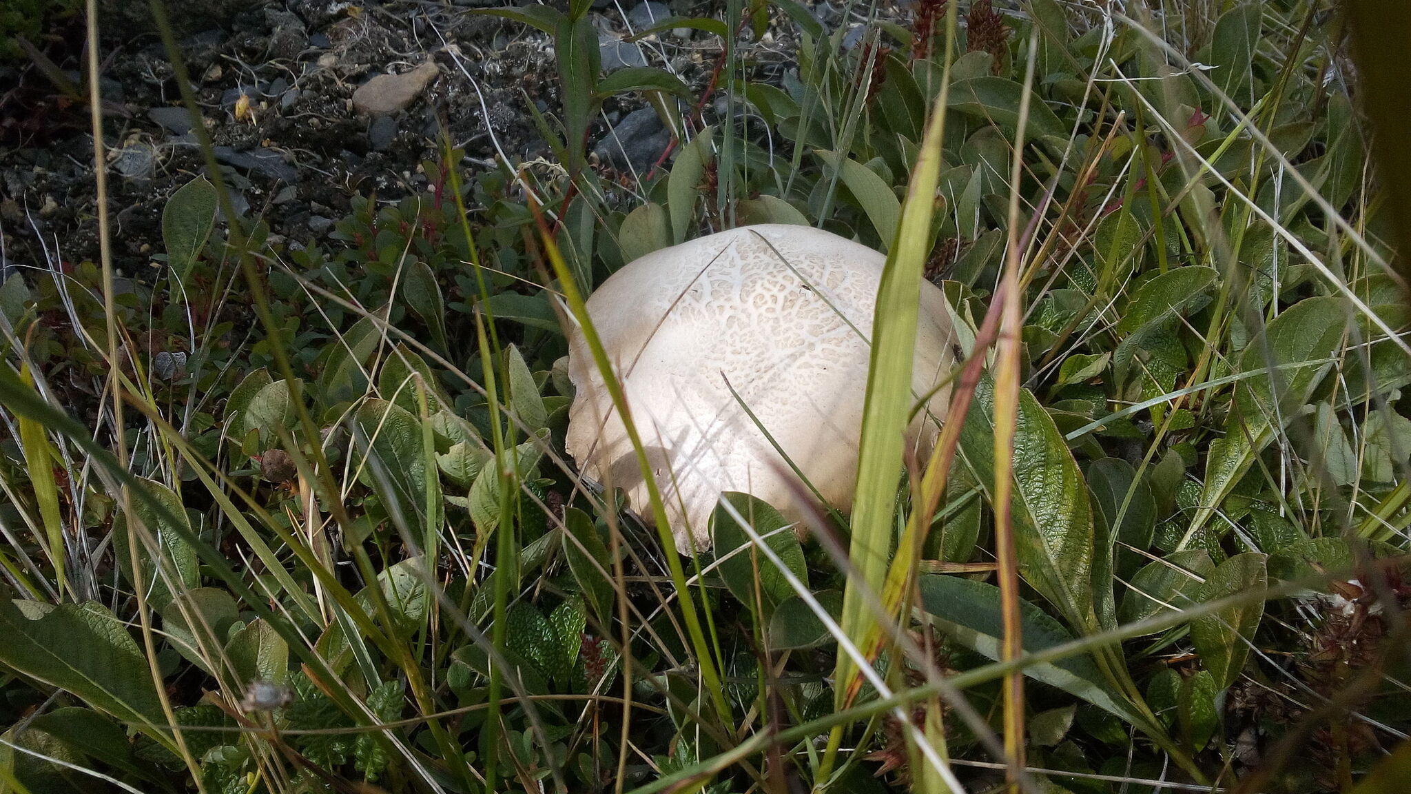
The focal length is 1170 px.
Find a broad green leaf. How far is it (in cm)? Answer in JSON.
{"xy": [1039, 502], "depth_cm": 30.1}
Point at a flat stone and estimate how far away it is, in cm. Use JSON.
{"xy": [258, 163], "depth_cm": 48.9}
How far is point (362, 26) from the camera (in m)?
0.555
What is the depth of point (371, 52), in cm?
54.5
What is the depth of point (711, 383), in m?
0.340
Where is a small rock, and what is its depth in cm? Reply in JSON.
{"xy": [393, 91], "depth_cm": 52.4}
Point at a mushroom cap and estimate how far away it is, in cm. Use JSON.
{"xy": [754, 352], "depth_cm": 34.2}
